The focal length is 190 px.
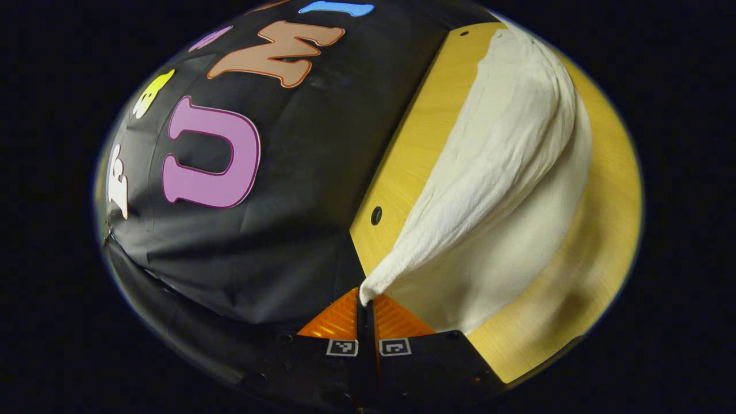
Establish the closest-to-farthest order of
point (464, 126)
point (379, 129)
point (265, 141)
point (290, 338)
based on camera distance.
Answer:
point (290, 338) → point (464, 126) → point (265, 141) → point (379, 129)

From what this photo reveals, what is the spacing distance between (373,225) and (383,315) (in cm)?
41.6

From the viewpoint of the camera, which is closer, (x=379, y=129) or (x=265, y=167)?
(x=265, y=167)

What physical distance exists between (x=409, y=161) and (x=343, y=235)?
33.9cm

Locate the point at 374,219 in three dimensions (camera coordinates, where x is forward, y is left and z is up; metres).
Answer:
(0.511, -0.018, -0.030)

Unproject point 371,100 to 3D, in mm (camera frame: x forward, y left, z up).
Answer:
(420, -8, 339)

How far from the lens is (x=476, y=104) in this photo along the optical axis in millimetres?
248

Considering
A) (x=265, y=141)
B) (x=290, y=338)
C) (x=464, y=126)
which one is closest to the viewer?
(x=290, y=338)

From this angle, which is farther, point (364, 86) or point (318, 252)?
point (318, 252)

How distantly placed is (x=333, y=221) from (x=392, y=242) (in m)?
0.222

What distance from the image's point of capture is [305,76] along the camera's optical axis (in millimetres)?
309

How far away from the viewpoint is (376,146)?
509 millimetres

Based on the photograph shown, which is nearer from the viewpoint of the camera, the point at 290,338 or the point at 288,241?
the point at 290,338

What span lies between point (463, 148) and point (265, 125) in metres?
0.415

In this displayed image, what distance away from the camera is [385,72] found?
1.266ft

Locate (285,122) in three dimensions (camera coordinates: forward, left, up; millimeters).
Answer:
(352, 192, 229)

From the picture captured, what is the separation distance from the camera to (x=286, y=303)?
490 millimetres

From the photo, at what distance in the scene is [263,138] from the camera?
13.57 inches

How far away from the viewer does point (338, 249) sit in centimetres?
60.1

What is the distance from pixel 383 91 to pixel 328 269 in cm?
65.7

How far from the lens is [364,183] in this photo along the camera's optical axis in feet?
1.808

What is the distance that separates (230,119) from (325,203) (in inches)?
14.44

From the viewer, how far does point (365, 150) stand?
499 mm
